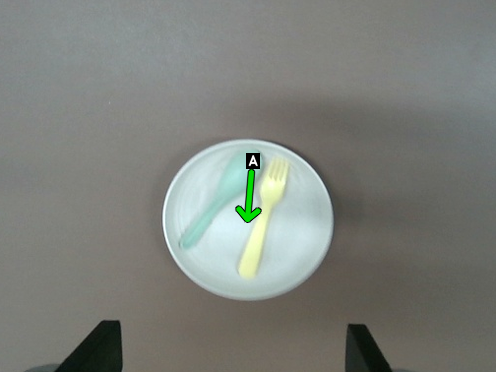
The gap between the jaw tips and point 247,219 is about 0.311 meters.
